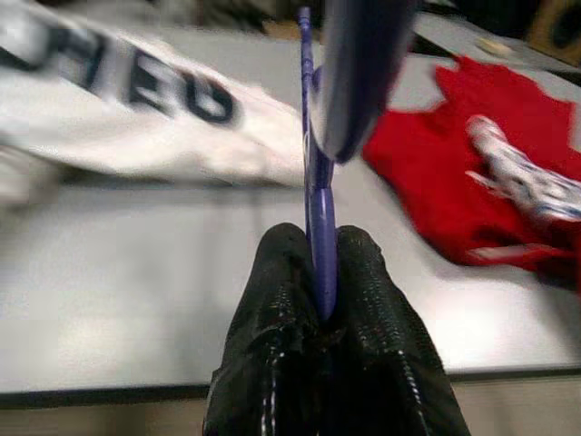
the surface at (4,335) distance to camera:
17 centimeters
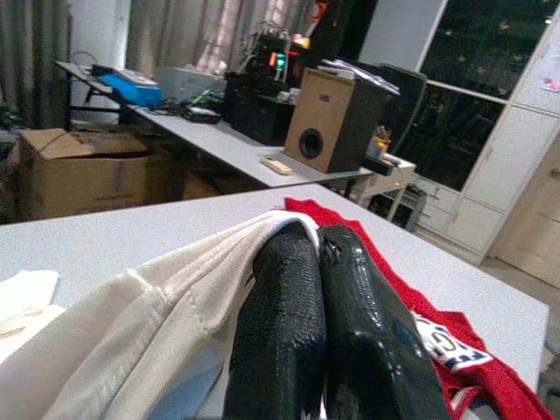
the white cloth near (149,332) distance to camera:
9 centimeters
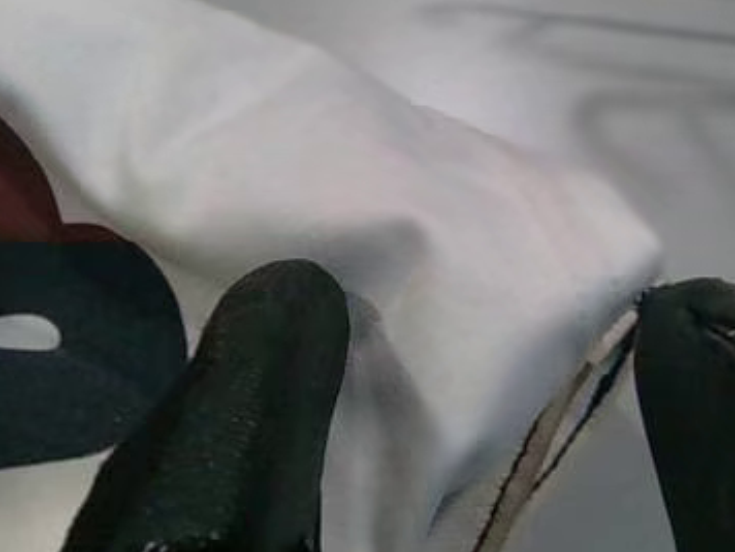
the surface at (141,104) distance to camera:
13 centimeters
